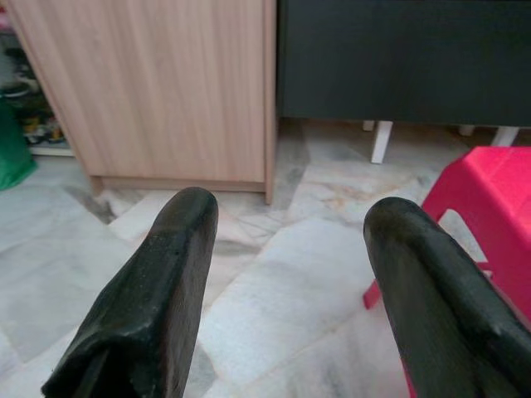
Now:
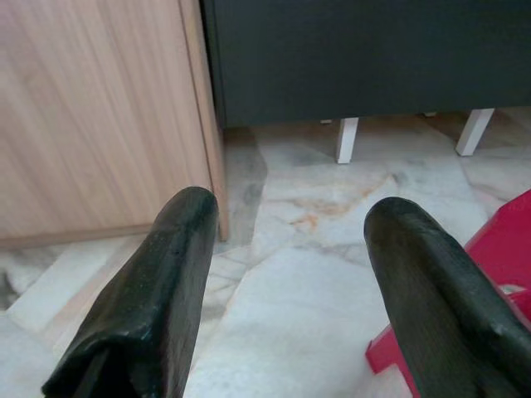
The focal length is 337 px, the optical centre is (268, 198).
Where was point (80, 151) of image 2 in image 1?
[179, 115]
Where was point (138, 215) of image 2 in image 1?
[207, 172]
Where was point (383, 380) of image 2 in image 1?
[373, 315]
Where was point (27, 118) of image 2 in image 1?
[152, 88]
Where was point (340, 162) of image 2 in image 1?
[373, 161]
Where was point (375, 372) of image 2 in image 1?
[367, 308]
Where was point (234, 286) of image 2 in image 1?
[270, 236]
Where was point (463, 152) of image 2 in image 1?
hidden
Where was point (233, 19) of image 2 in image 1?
[298, 35]
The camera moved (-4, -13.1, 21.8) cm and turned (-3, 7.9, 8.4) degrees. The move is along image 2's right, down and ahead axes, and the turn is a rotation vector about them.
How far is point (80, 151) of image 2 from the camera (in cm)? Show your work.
Match in image 1: (179, 115)
Lens distortion: small
With the camera's turn undone = (179, 115) rotated by (3, -7.9, -8.4) degrees = (112, 110)
Shift in y = 110 - 151 = -41 px
Pixels from centre = 110 - 198 = -88 px
Depth = (focal length * move down - pixels from centre * move ahead) / shift = (337 * (-13.1) - (-88) * 21.8) / (-41) = (-4414.7 - (-1918.4)) / (-41) = -2496.3 / (-41) = 60.9 cm
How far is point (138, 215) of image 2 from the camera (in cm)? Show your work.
Match in image 1: (207, 172)
Lens distortion: small
With the camera's turn undone = (207, 172) rotated by (3, -7.9, -8.4) degrees = (153, 166)
Shift in y = 166 - 215 = -49 px
Pixels from centre = 166 - 198 = -32 px
Depth = (focal length * move down - pixels from centre * move ahead) / shift = (337 * (-13.1) - (-32) * 21.8) / (-49) = (-4414.7 - (-697.6)) / (-49) = -3717.1 / (-49) = 75.9 cm
